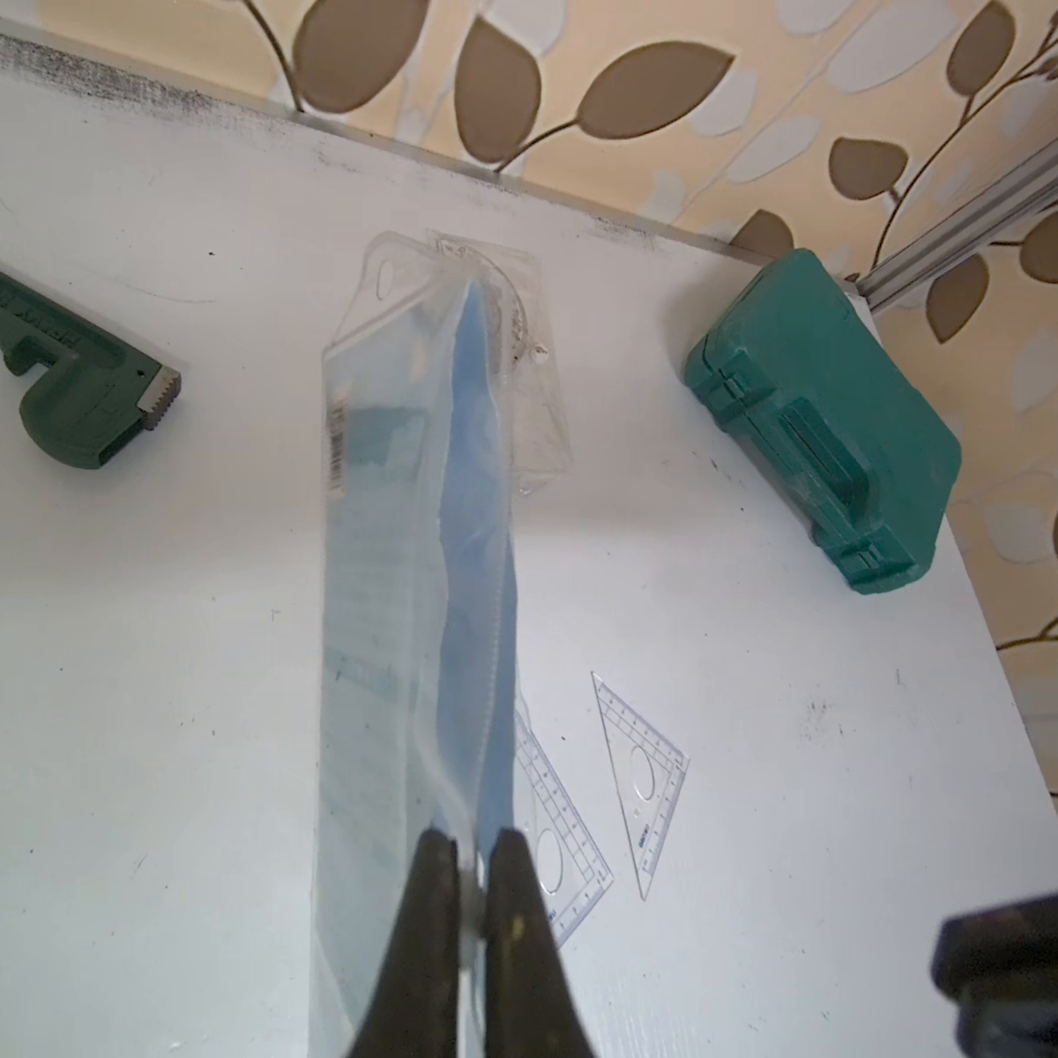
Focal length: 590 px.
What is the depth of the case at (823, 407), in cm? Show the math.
Real span: about 24.4 cm
Opposite edges: (735, 300), (936, 545)
Span in pixels = sqrt((936 - 735)^2 + (545 - 300)^2) = 317 px
Distance = focal length * real span / span in pixels = 590 * 24.4 / 317 = 45.4 cm
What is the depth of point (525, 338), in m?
0.424
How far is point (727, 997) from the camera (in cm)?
33.2
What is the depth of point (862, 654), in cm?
47.7
